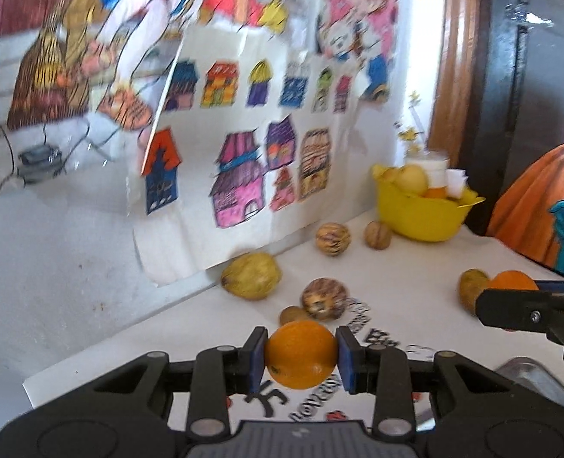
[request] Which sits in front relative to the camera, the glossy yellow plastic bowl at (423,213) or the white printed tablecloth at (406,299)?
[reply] Should be the white printed tablecloth.
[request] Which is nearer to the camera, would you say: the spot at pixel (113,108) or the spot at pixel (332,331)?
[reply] The spot at pixel (113,108), by the look of it.
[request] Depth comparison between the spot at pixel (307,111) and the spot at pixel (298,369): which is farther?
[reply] The spot at pixel (307,111) is more distant.
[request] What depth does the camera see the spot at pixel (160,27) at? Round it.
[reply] Approximately 9 inches.
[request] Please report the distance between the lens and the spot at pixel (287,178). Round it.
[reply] The spot at pixel (287,178) sits about 16 inches away.
